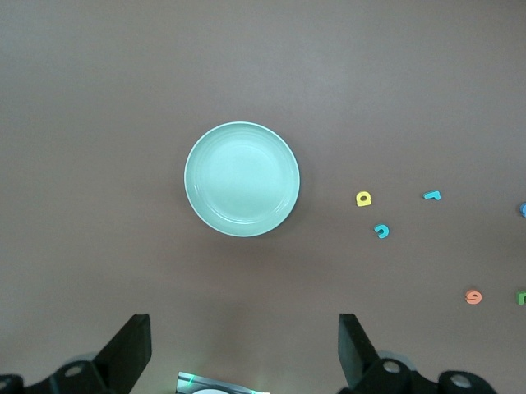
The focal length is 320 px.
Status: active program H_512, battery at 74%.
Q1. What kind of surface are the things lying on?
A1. They are lying on a plain, flat grey-brown surface.

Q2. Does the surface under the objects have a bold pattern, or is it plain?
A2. The surface is plain, with no bold pattern.

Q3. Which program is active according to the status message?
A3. The active program is H_512.

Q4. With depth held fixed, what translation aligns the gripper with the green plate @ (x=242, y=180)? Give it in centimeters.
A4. 3.2 cm left / 6.3 cm up.

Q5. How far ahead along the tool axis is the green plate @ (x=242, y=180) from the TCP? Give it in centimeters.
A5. 40.5 cm.

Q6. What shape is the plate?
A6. Round

